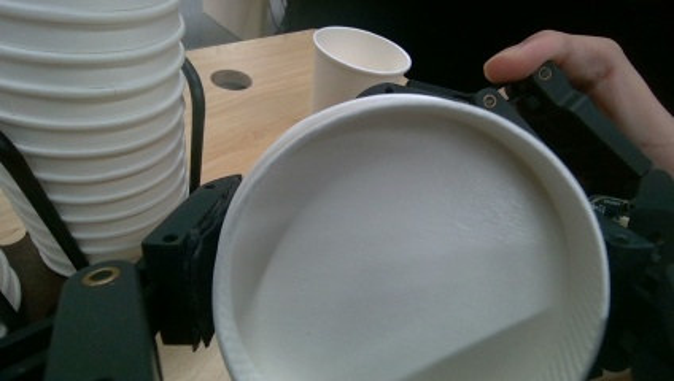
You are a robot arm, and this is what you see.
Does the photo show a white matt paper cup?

yes

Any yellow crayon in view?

no

